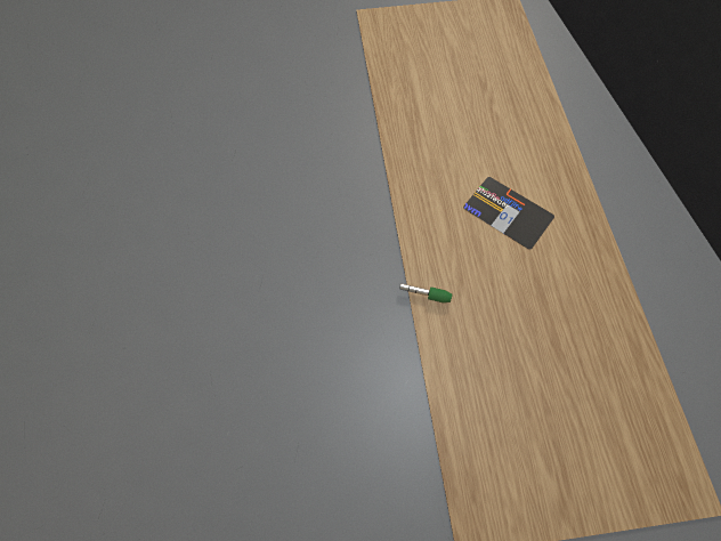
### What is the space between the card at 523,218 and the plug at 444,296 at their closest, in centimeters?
10 cm

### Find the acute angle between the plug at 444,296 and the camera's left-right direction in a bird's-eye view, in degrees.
15°

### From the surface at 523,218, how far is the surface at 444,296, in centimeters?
13 cm

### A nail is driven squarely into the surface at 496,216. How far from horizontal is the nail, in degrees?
90°

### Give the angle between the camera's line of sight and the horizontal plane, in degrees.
65°

